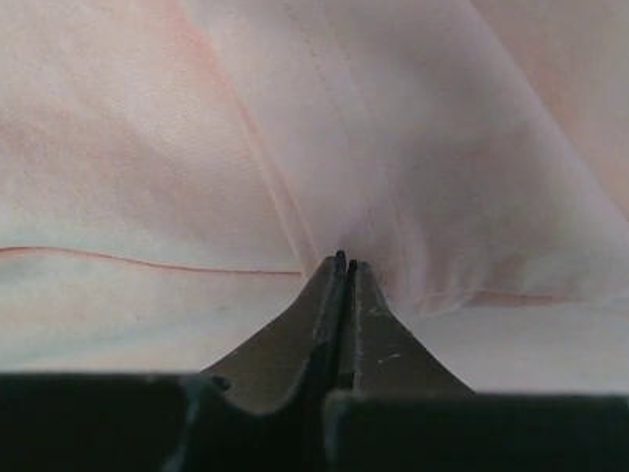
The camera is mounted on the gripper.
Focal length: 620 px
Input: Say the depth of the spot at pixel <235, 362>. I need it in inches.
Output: Around 3 inches.
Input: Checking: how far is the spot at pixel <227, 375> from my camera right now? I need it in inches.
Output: Depth: 3 inches.
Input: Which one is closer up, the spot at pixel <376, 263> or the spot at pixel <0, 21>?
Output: The spot at pixel <0, 21>, by the look of it.
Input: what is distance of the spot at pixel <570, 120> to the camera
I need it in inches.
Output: 6 inches, roughly.
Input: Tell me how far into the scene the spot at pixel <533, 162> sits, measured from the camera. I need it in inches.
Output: The camera is 6 inches from the spot at pixel <533, 162>.
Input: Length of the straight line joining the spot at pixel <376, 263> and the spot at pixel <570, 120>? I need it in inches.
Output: I'd say 2 inches.
